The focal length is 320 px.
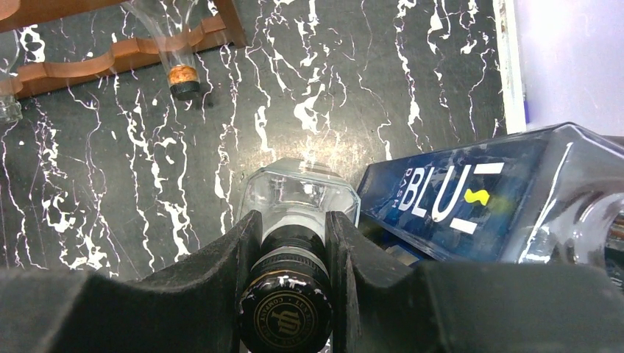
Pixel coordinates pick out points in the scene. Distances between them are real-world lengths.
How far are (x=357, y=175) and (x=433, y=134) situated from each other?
0.103 m

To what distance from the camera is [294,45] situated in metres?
0.369

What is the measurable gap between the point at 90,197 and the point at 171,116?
13.0 cm

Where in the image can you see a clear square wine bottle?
(298, 193)

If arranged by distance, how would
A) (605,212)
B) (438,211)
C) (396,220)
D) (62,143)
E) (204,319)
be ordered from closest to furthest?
(204,319)
(605,212)
(438,211)
(396,220)
(62,143)

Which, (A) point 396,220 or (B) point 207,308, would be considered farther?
(A) point 396,220

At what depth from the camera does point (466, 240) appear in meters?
0.121

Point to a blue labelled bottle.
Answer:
(471, 194)

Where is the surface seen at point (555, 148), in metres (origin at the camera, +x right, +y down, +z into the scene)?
(0.076, -0.010, 0.098)

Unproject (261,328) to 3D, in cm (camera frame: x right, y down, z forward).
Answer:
(-1.5, 4.5, 9.6)

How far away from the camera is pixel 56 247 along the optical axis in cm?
35.8

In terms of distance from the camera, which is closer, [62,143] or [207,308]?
[207,308]

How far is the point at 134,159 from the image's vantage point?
1.186 feet

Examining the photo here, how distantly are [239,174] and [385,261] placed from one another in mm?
300

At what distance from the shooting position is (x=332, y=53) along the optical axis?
0.370 meters

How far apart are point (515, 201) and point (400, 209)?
10.1 centimetres

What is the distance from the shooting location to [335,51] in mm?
370

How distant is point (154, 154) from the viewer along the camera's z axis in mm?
362

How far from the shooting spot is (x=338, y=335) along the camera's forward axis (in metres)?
0.107
